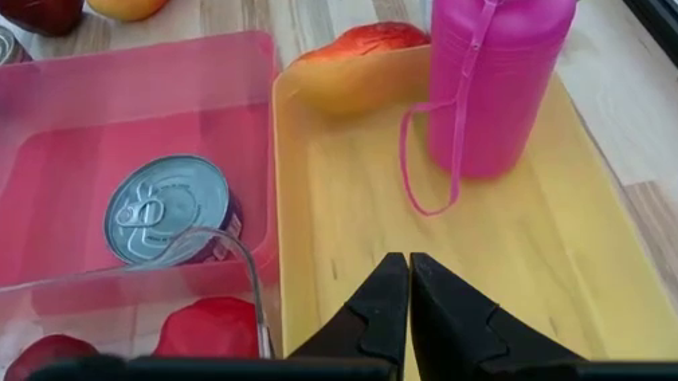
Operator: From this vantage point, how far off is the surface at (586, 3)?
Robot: 0.398 m.
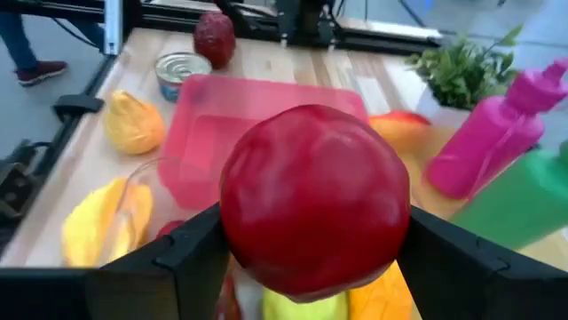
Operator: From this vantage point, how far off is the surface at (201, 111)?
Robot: 0.437 m.
